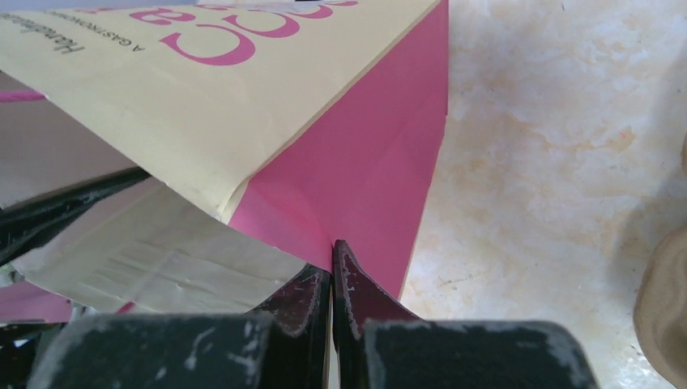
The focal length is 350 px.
- What's nearer the camera in this picture, the spot at pixel (484, 221) or the spot at pixel (254, 190)? Format: JSON
- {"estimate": "spot at pixel (254, 190)"}
- In terms of distance to the camera, which is greater: the spot at pixel (186, 97) or the spot at pixel (503, 117)? Format: JSON
- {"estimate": "spot at pixel (503, 117)"}
- Report the depth value at the spot at pixel (629, 187). I need it in centimetres. Format: JSON
- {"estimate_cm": 27.2}
- please estimate depth for the spot at pixel (289, 117)
I need it in centimetres. Format: JSON
- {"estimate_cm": 11.9}
